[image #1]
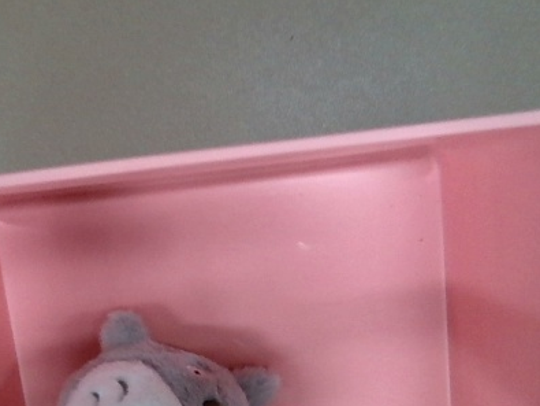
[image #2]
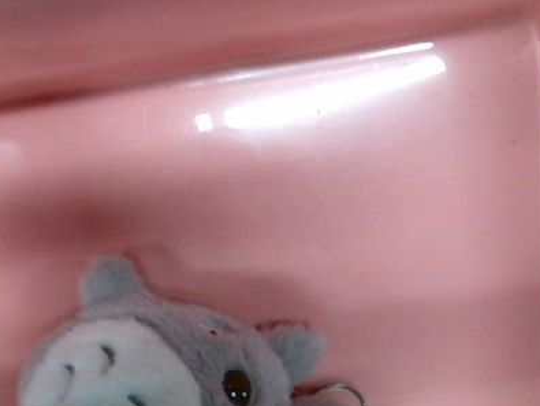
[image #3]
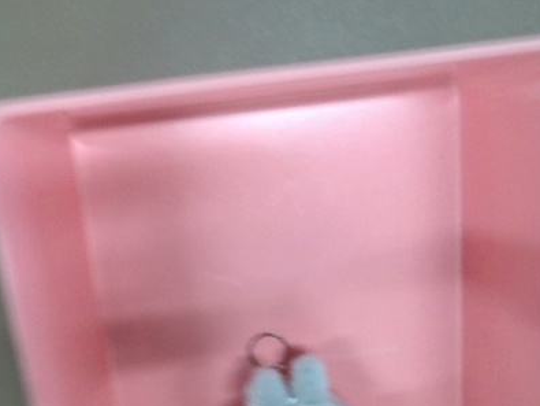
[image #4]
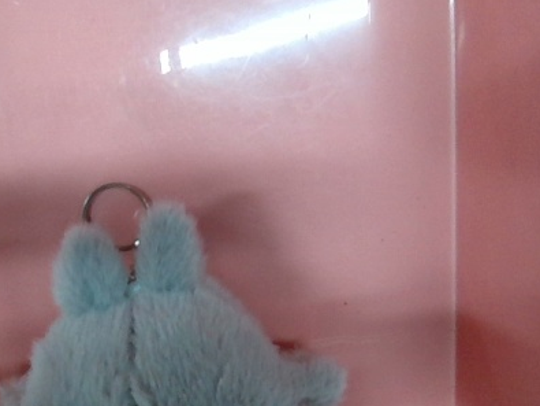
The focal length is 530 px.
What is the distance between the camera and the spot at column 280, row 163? 18.5 cm
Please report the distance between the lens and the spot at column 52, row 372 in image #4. 13.7 cm
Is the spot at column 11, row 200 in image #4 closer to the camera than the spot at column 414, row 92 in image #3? Yes
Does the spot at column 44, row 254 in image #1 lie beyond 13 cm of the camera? Yes
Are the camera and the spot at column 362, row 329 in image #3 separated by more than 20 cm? Yes
